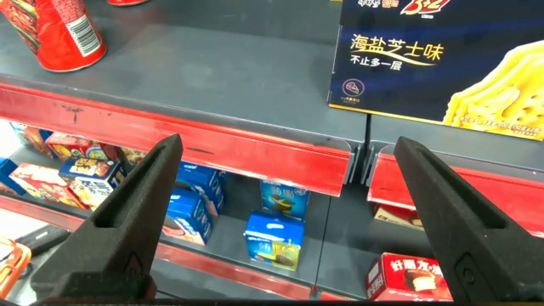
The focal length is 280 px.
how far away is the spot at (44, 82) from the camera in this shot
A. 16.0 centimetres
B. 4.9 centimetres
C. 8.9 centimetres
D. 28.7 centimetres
D.
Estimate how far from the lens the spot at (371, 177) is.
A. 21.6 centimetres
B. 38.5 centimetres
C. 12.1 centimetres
A.
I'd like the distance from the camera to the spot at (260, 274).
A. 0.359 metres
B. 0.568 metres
B.
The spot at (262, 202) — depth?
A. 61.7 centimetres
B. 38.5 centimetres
A.
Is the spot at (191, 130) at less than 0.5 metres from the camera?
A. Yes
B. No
A.
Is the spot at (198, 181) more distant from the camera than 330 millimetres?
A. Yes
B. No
A.
